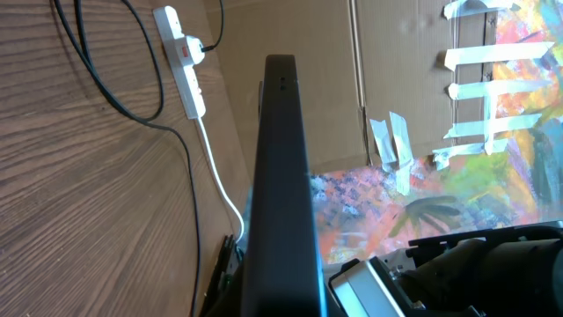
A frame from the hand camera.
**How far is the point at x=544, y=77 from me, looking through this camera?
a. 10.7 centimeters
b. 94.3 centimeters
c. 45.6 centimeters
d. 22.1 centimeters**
b. 94.3 centimeters

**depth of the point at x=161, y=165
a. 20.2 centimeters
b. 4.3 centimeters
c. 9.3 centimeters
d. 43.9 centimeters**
d. 43.9 centimeters

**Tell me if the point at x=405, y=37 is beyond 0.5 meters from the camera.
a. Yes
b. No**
a. Yes

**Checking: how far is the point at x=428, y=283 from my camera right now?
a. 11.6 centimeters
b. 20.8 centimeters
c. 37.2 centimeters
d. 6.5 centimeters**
b. 20.8 centimeters

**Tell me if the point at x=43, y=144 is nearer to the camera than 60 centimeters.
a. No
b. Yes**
b. Yes

